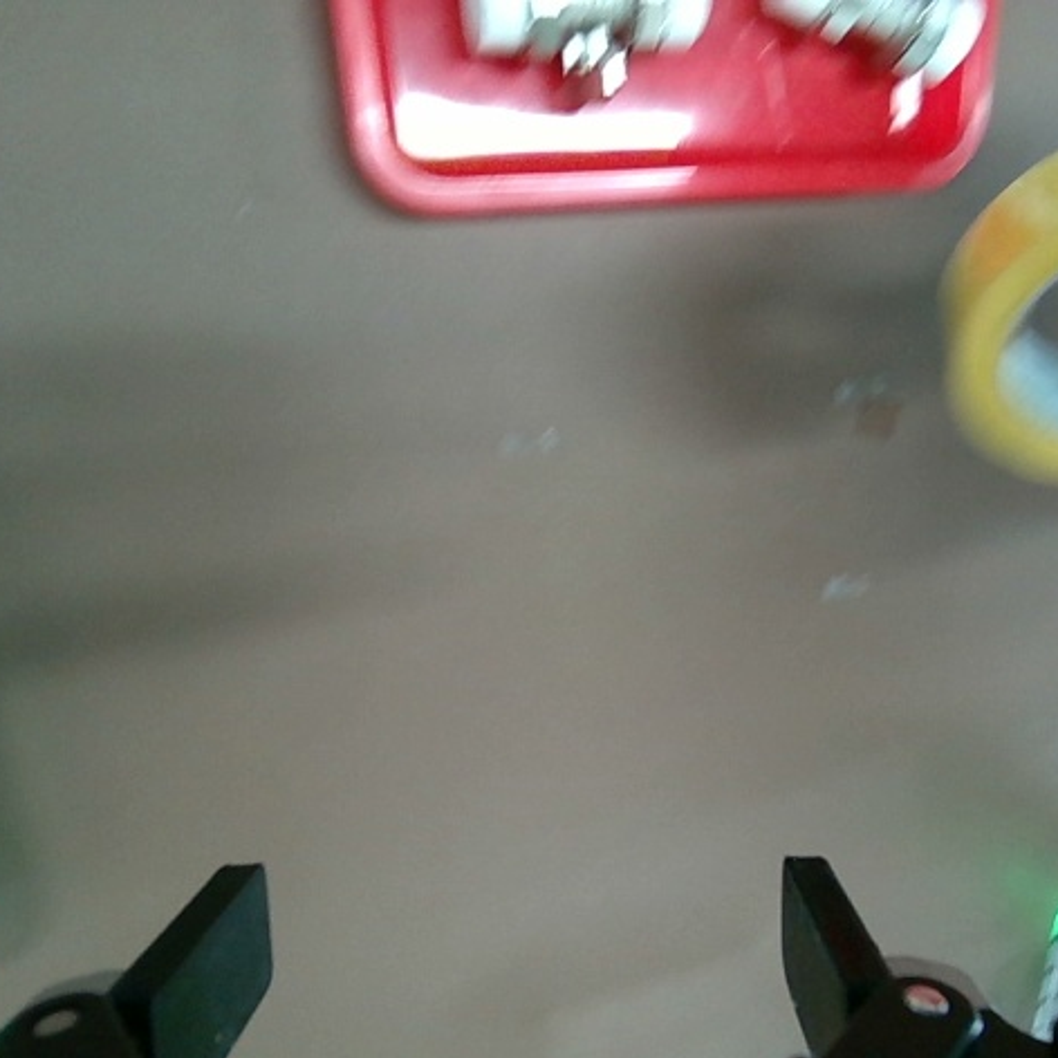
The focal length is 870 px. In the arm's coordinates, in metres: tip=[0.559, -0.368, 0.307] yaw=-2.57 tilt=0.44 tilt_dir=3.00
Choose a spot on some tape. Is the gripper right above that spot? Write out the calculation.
Tape: at (976, 303)
Going straight down, the gripper lands at: (353, 462)
Offset right in the image ≈ 0.226 m
Offset up in the image ≈ 0.082 m
Image right, in the arm's axes = (cos(yaw), sin(yaw)) = (cos(-2.57), sin(-2.57)) = (-0.841, -0.541)
Image up, in the arm's axes = (-sin(yaw), cos(yaw)) = (0.541, -0.841)
Move = offset right × image right + offset up × image up = 0.226 × (-0.841, -0.541) + 0.082 × (0.541, -0.841) = (-0.146, -0.191) m
New position = tip + move = (0.559, -0.368) + (-0.146, -0.191) = (0.413, -0.559) m
Length of the move = √((-0.146)² + (-0.191)²) = 0.240 m
Lined up (within 0.02 m)? 0.240 ≥ 0.02, so no
